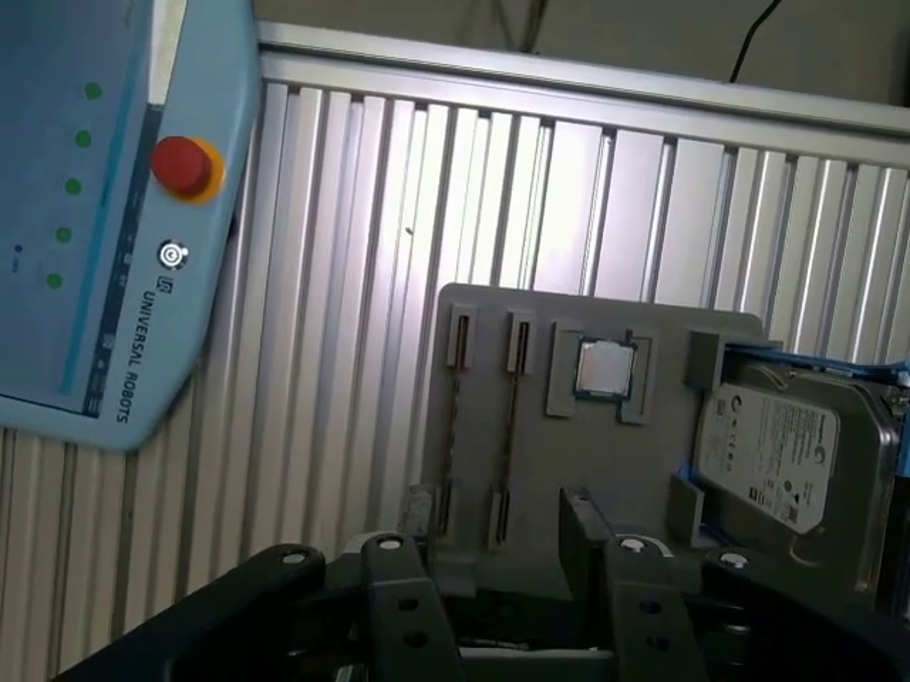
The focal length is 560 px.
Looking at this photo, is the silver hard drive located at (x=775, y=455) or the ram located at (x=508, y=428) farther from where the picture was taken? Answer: ram
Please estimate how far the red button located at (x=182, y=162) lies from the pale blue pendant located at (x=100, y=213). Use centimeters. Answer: 6.8
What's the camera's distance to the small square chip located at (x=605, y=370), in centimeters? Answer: 34.3
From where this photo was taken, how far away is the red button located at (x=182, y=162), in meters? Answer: 0.297
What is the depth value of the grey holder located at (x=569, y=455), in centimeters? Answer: 35.8
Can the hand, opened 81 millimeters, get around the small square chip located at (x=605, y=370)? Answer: Yes.
